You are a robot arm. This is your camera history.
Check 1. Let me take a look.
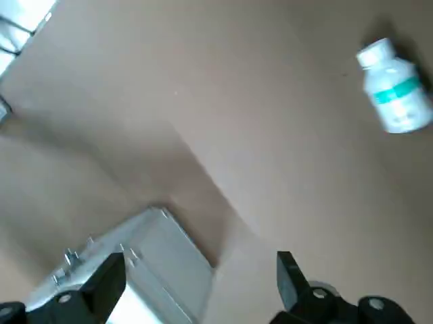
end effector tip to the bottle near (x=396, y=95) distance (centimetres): 26.5
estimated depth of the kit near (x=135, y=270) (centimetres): 30.7
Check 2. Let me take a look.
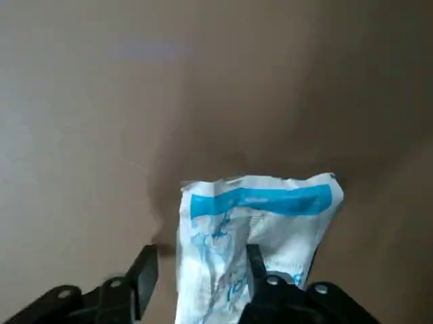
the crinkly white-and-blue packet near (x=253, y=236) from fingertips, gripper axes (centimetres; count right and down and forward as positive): (+2.8, -1.7, -1.2)
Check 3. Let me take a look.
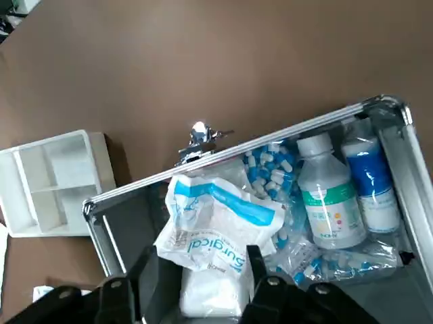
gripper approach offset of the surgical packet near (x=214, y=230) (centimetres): 5.6
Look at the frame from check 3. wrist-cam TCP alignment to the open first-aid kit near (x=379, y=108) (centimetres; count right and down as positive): (+9.3, -8.5)
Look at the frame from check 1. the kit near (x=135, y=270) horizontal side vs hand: left
